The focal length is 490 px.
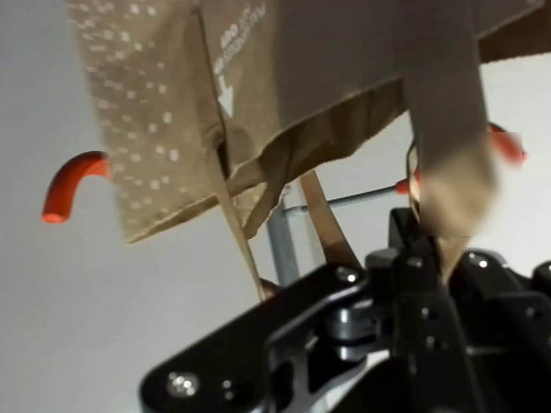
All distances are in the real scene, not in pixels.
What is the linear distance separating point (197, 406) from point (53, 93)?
1.030 meters

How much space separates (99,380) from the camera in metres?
0.974

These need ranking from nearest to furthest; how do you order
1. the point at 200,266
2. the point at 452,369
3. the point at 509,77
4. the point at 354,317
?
the point at 452,369 < the point at 354,317 < the point at 509,77 < the point at 200,266

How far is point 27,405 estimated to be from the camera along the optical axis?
3.367 feet

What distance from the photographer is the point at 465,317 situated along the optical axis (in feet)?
0.407

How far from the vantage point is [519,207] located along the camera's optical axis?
0.617 m

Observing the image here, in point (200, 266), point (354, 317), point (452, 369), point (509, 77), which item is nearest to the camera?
point (452, 369)

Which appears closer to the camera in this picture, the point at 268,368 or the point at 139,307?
the point at 268,368

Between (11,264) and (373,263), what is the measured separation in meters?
1.052

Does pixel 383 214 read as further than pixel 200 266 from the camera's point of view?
No

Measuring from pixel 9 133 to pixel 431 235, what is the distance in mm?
1067

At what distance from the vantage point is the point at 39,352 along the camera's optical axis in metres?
1.014

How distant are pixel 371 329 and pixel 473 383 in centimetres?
4.8

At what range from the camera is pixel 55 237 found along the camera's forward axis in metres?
0.998

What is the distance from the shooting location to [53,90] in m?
0.994

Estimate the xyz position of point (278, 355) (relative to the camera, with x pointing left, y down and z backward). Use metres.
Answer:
(-0.001, 0.030, -0.099)

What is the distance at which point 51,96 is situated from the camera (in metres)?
0.995

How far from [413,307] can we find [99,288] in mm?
949

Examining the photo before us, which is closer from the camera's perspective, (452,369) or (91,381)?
(452,369)

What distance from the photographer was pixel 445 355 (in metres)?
0.084

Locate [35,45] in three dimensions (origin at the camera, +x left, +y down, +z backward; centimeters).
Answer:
(46.1, -31.4, -100.5)

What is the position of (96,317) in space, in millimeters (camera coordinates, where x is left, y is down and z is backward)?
(332, 209, -972)

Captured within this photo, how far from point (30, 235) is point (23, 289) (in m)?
0.106
